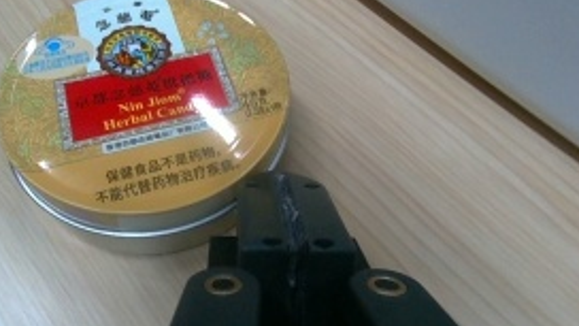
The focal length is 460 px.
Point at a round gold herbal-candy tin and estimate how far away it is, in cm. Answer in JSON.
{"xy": [143, 101], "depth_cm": 11.3}
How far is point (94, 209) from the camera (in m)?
0.102
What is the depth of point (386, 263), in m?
0.115
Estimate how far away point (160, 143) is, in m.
0.109
